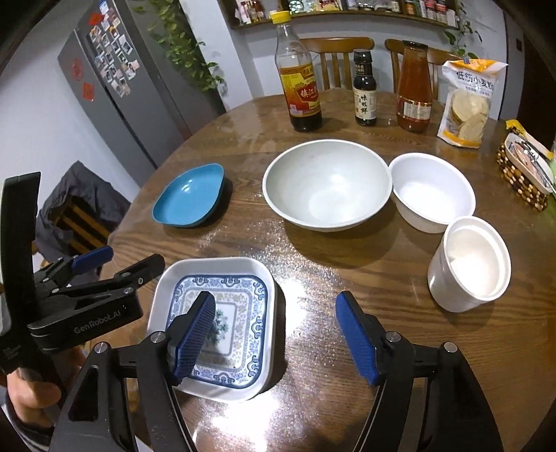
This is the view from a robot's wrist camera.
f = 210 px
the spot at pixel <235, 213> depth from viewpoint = 30 cm.
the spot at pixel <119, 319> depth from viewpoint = 10 cm.
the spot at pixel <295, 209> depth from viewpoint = 25 cm.
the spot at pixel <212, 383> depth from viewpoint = 17 cm.
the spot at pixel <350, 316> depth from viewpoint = 9 cm.
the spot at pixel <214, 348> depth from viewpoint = 19 cm.
